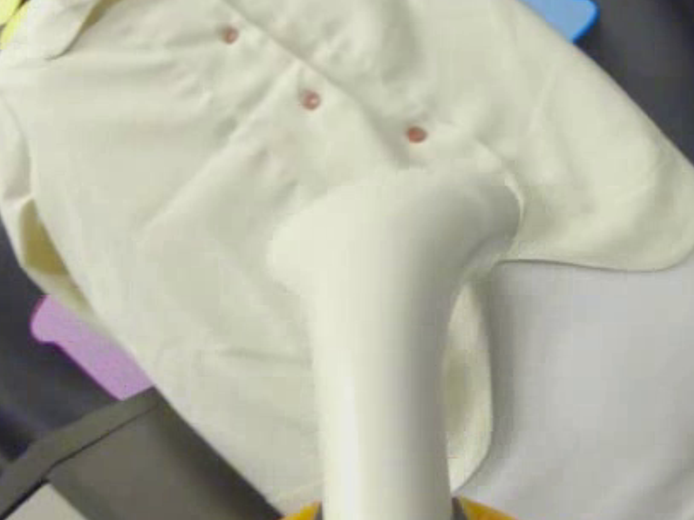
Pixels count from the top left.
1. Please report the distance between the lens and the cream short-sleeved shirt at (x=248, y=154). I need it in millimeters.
381 millimeters
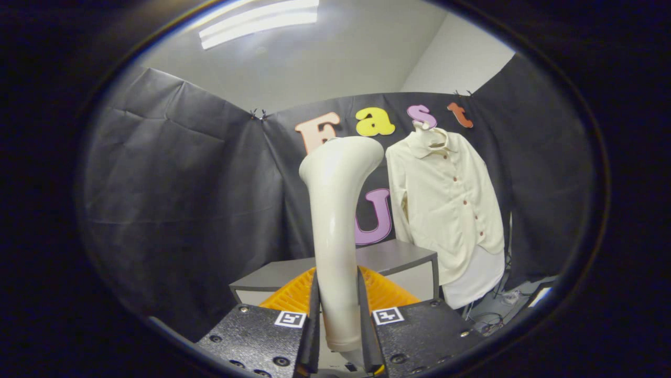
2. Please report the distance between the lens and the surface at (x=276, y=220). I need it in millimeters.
716 millimeters
